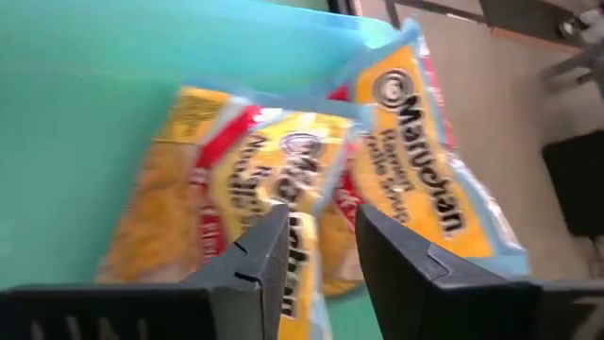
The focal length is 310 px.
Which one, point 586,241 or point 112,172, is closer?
point 112,172

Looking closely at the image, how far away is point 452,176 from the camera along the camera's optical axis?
0.162m

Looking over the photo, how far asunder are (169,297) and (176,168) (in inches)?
5.48

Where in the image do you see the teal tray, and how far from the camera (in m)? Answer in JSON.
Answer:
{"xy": [114, 57], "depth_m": 0.171}

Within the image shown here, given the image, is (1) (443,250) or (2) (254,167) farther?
(2) (254,167)

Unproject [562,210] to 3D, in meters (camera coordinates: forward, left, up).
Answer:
(1.866, -1.606, -0.248)

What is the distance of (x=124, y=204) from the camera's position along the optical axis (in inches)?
6.88

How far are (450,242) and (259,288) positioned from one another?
0.136 metres

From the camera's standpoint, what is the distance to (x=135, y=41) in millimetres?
163

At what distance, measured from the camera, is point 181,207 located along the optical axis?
0.157 m

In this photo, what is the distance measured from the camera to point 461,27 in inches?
81.43

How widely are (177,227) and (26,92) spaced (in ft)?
0.378

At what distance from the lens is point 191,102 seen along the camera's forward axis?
18.0cm

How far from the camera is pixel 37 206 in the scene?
0.158 m

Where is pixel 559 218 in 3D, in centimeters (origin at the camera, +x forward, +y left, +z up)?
(186.9, -158.6, -30.0)

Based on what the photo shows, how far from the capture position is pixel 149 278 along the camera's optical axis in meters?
0.149

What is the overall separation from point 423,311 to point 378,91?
5.44 inches

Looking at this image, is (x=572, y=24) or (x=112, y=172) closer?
(x=112, y=172)
